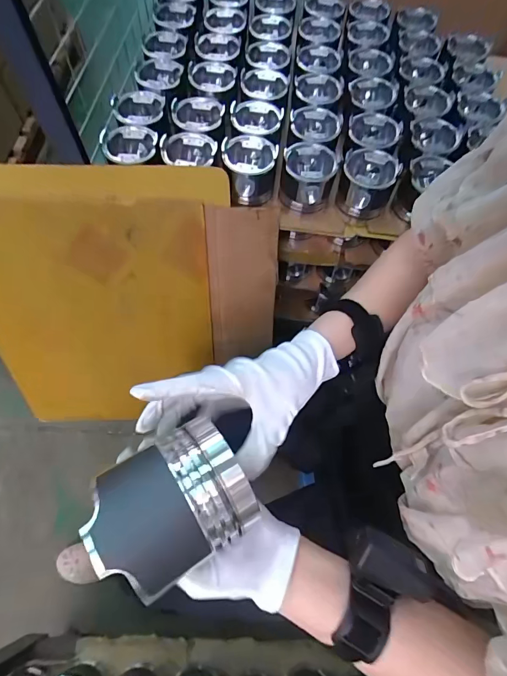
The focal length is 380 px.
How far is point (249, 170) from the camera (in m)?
0.672
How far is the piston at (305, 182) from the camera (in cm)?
71.5
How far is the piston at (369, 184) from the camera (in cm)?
71.1
